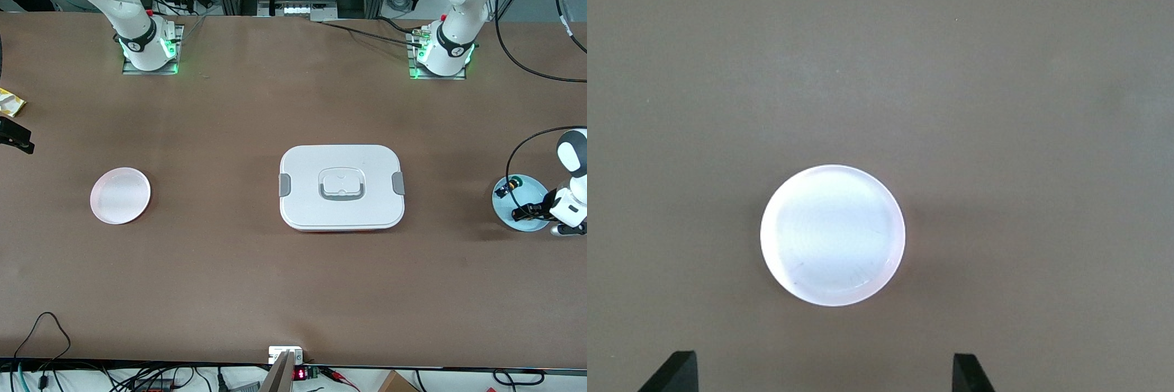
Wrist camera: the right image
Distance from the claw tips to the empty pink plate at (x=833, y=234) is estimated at 40.5 cm.
